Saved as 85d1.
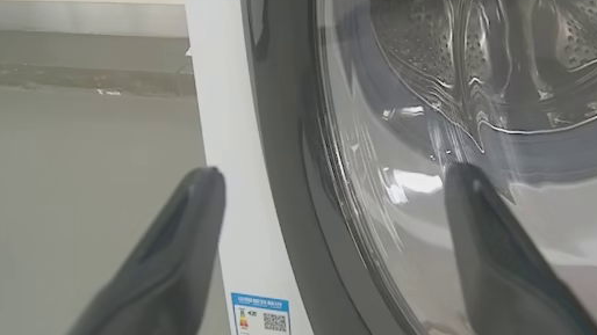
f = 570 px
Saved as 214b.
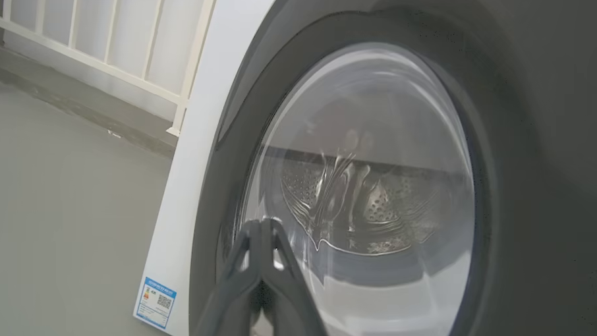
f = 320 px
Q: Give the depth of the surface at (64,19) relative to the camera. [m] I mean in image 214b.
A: ~1.181 m
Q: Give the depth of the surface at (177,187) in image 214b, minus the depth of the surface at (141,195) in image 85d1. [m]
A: -0.434 m
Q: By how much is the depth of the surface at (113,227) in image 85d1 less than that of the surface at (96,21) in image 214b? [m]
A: 0.325 m
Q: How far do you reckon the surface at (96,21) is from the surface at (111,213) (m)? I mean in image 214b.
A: ~0.849 m
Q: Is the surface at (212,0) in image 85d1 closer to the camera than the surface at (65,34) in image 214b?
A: yes
